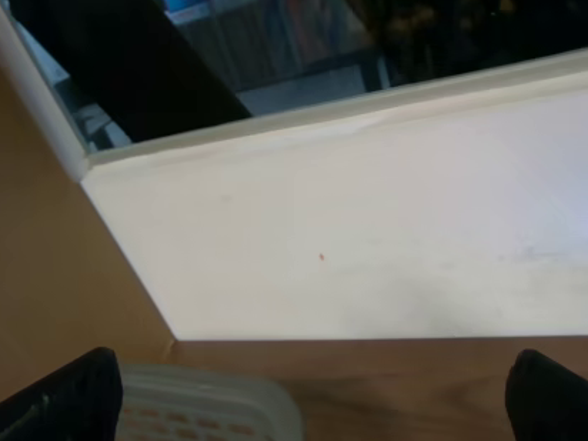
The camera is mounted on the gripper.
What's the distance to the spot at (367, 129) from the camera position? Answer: 54.9 centimetres.
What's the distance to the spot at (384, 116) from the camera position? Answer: 53.7 centimetres.
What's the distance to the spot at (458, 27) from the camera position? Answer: 49.4 centimetres.
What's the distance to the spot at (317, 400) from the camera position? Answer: 68.2 centimetres.
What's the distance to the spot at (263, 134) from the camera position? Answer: 60.1 centimetres.
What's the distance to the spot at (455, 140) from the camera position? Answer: 52.4 centimetres.
